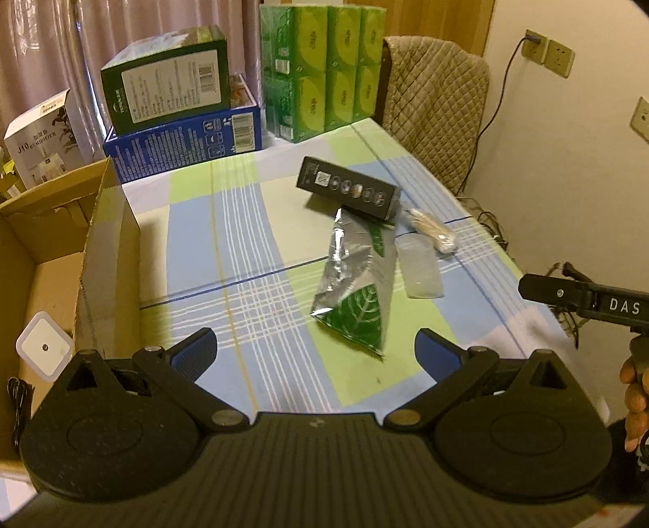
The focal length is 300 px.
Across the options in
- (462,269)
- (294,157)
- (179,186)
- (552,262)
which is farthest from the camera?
(552,262)

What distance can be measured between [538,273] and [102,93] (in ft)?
6.314

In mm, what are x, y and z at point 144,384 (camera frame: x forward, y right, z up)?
(76, -53, -39)

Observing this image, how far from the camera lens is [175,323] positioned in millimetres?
305

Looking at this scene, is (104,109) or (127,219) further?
(104,109)

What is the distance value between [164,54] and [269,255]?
1.119 feet

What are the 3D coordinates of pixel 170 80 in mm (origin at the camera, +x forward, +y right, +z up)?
(364, -224, 268)

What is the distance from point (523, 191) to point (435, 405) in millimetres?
971

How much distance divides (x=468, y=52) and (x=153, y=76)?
86.4cm

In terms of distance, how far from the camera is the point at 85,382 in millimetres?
67

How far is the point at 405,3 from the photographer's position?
1.732 feet

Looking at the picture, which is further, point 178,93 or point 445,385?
point 178,93

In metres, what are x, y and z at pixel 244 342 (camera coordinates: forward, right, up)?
(0.298, -0.075, -0.089)

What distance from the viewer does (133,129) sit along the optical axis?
396mm

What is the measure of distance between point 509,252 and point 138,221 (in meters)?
1.056

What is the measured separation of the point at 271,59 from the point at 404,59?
351 mm

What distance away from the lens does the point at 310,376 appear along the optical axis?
0.279 m

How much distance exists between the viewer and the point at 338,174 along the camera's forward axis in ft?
1.227

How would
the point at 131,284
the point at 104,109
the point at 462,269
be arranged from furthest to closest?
the point at 104,109 → the point at 462,269 → the point at 131,284

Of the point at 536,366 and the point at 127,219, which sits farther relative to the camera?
the point at 127,219

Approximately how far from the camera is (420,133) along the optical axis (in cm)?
77.6

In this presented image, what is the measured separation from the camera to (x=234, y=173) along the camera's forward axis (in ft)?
1.568

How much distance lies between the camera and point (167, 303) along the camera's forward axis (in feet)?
1.049
